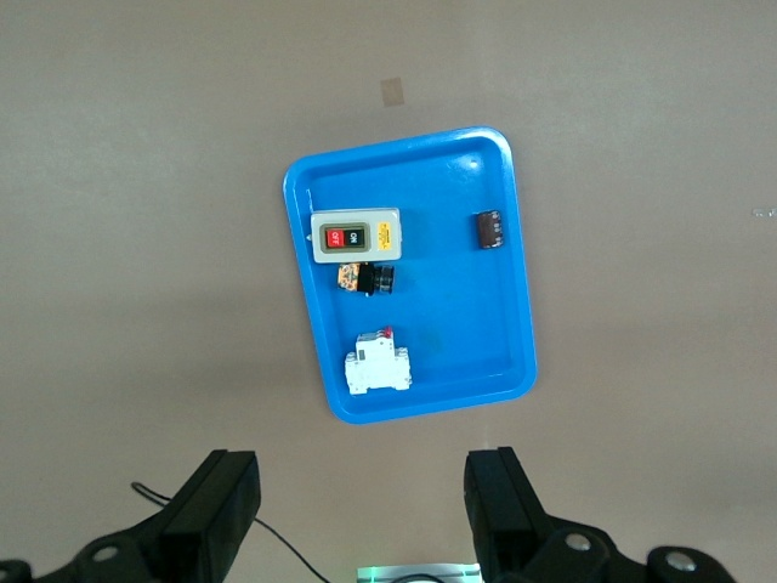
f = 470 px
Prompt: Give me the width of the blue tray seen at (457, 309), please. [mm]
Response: Roughly 263mm.

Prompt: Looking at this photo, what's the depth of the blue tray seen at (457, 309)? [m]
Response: That's 0.599m.

